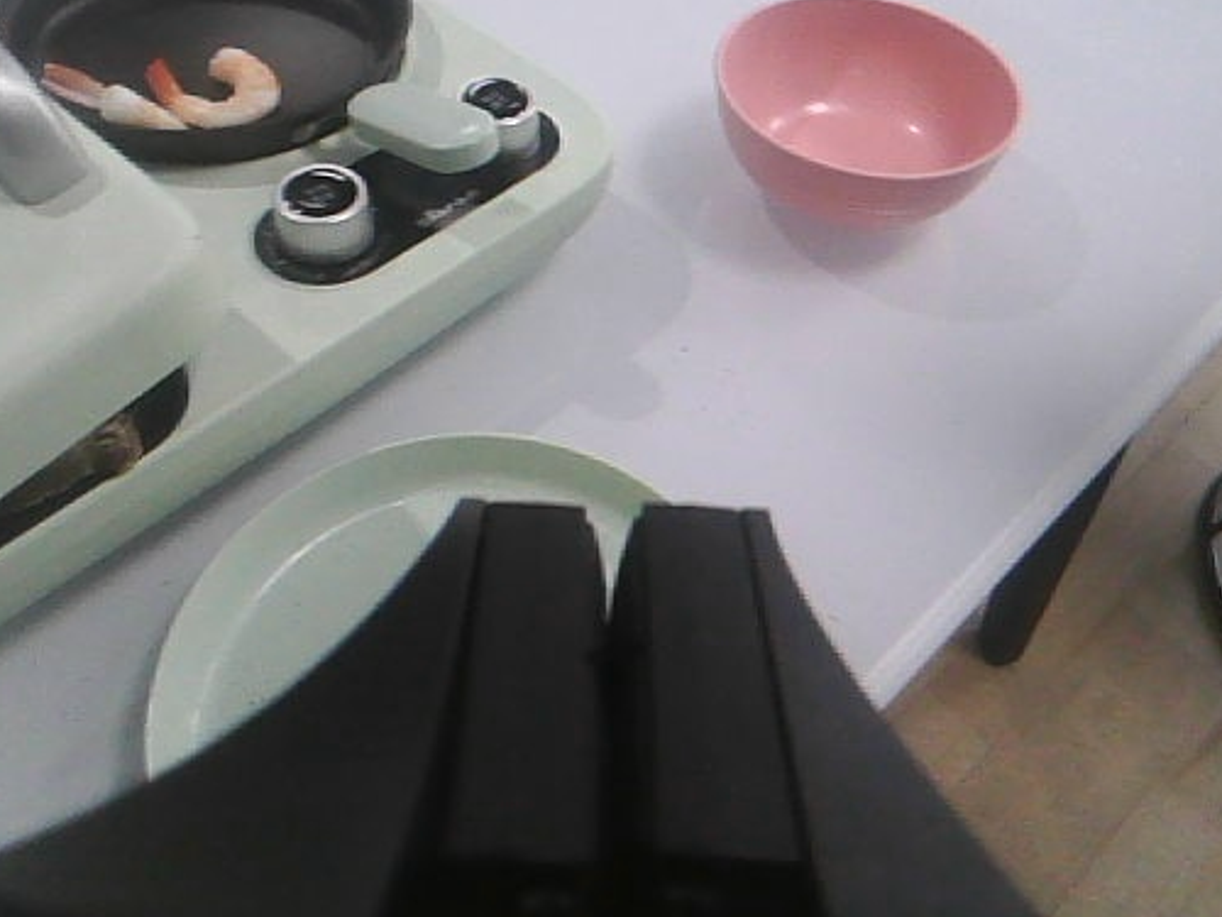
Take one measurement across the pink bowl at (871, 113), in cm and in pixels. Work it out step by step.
Actual size ≈ 13.0 cm
Edge pixels: (718, 74), (1004, 146)
Size in the image = √((1004 − 718)² + (146 − 74)²) = 295 px
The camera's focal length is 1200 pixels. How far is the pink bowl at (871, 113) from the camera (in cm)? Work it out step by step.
Depth = focal length × actual size / size in the image = 1200 × 13.0 / 295 = 52.9 cm
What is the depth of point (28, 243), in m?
0.340
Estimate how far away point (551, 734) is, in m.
0.082
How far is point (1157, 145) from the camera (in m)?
0.607
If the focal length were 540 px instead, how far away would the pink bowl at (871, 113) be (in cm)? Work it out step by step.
Depth = focal length × actual size / size in the image = 540 × 13.0 / 295 = 23.8 cm
